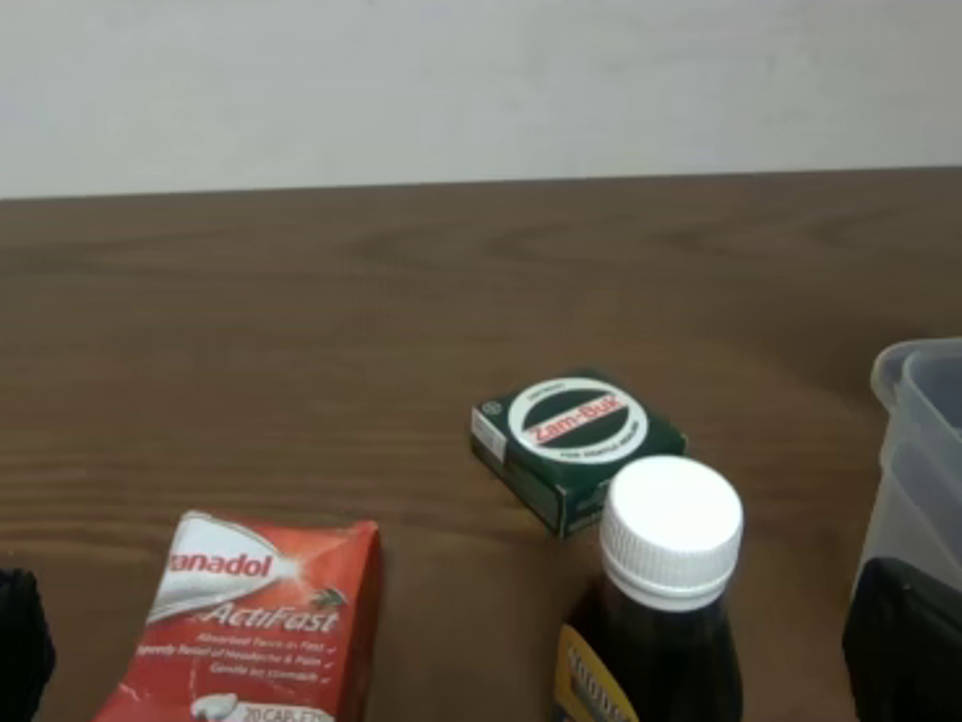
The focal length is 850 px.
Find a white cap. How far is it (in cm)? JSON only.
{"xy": [671, 527], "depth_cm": 18.1}
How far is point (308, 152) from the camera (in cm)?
62.0
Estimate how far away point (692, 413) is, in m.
0.390
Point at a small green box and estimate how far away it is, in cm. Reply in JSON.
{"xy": [567, 428], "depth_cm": 34.3}
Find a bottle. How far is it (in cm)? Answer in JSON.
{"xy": [647, 694], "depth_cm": 19.8}
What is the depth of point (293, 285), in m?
0.507
